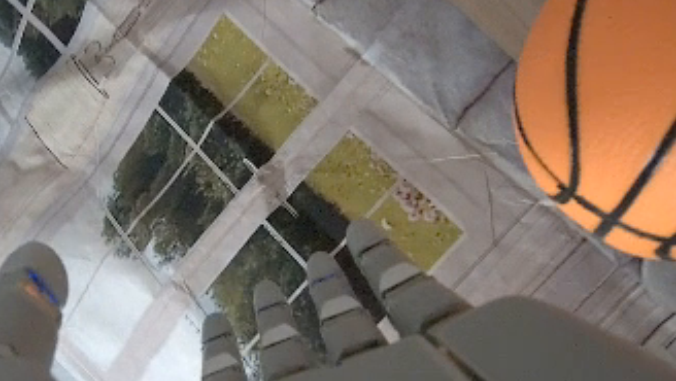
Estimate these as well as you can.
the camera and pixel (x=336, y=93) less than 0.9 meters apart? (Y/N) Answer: Y.
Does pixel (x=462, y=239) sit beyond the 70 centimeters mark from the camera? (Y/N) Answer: N.
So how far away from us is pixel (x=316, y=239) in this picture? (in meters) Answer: Around 0.48 meters.
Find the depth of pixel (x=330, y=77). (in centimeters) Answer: Around 53 centimeters.
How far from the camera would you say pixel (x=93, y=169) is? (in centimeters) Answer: Around 55 centimeters.
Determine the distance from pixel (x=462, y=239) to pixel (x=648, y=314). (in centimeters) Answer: Around 17 centimeters.
